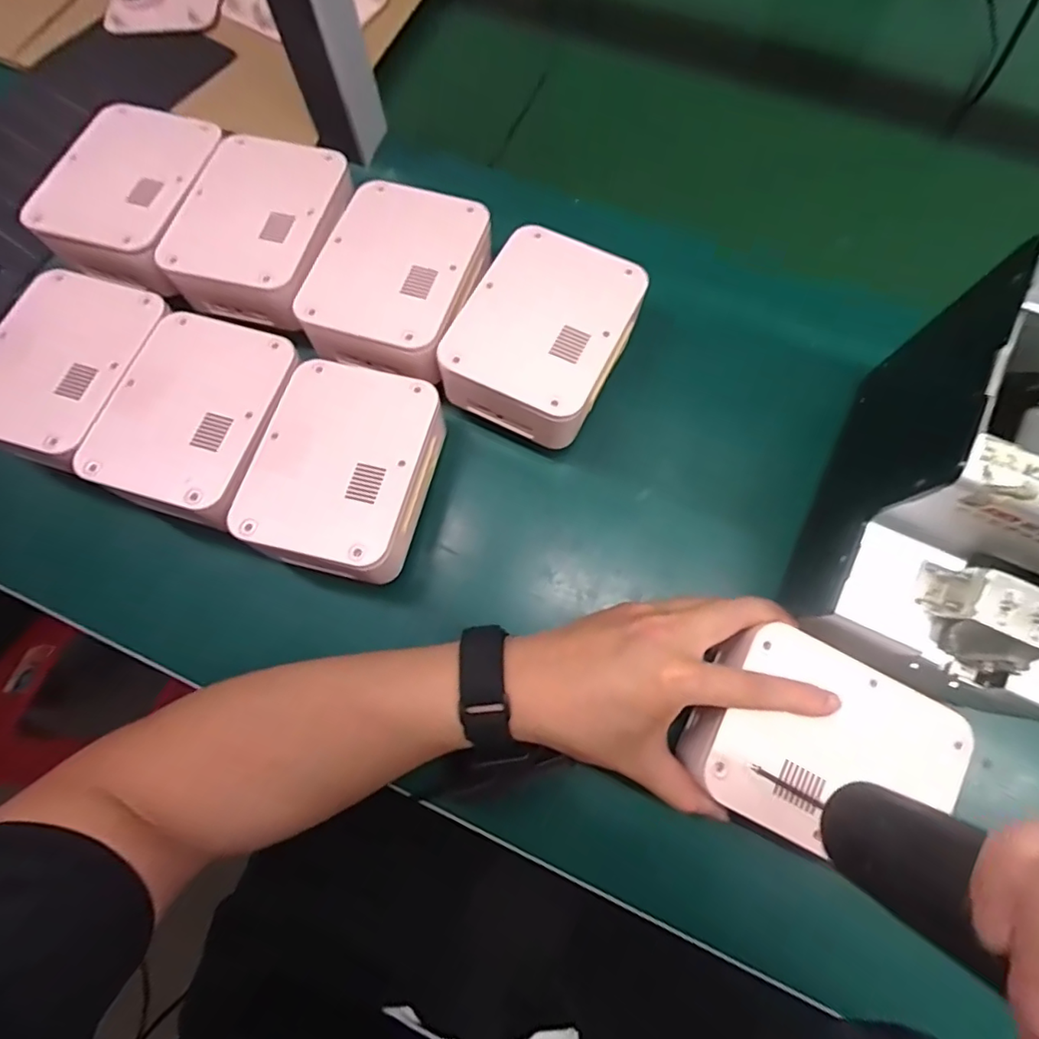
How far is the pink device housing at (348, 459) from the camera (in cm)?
35.0
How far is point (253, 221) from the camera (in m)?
0.37
